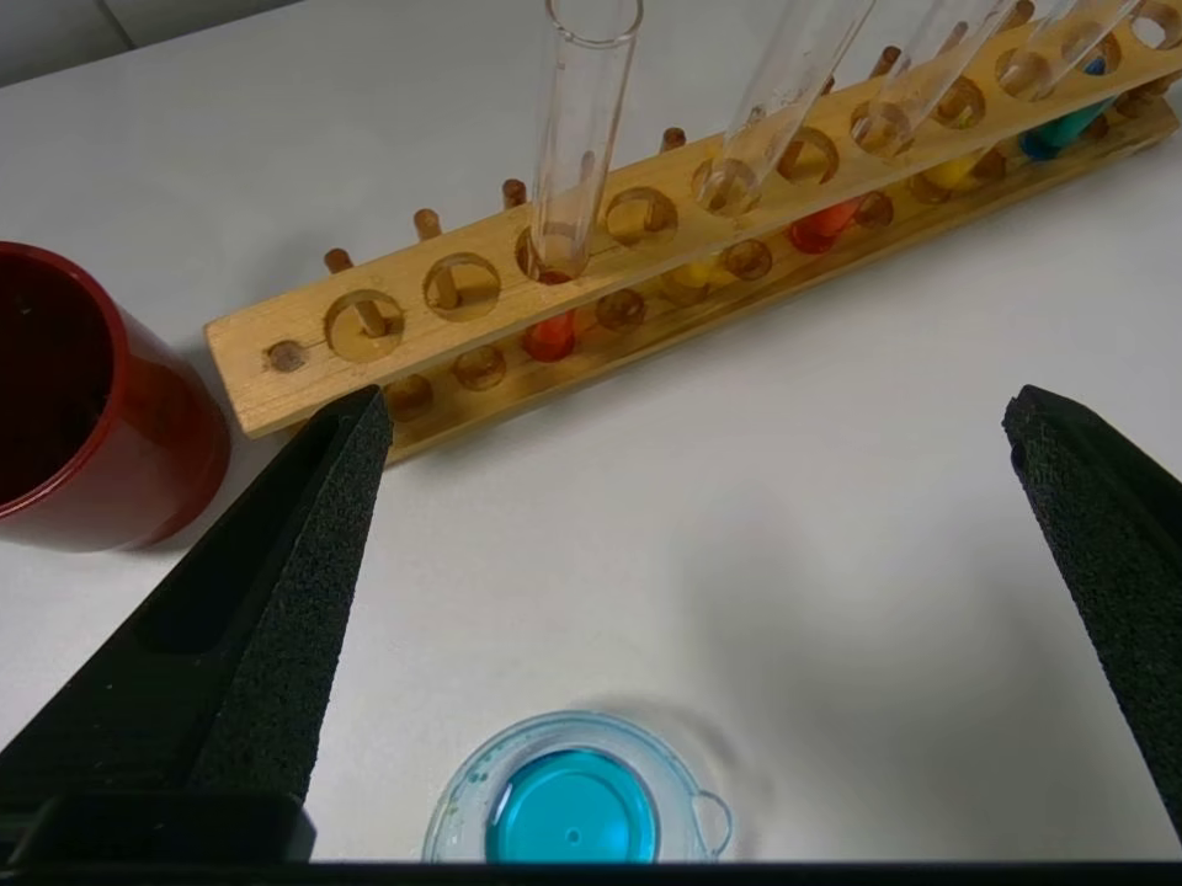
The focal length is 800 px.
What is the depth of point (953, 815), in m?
0.290
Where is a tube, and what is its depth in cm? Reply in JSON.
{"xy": [783, 63], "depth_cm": 19.2}
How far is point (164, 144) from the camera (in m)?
0.331
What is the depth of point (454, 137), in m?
0.343
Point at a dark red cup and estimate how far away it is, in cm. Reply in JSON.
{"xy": [44, 428], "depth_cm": 28.4}
